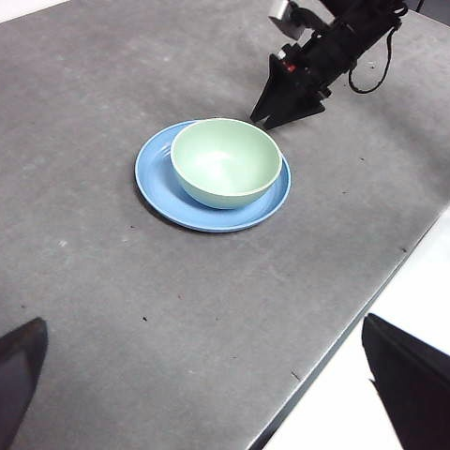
**Question:** What's the remaining forward stroke to the blue plate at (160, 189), in centimetres? Leave out the unit.
**Answer:** 41.5

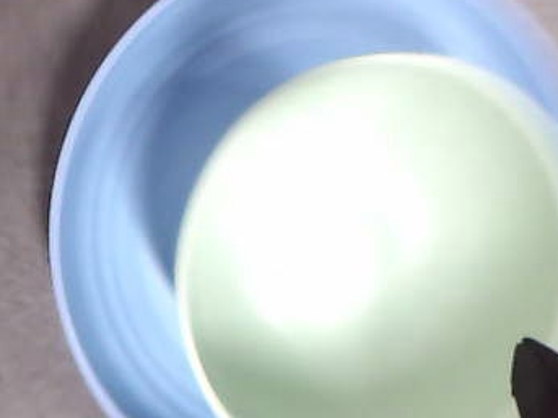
**Question:** What's the remaining forward stroke to the blue plate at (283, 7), in centimetres? Leave out the unit.
**Answer:** 17.1

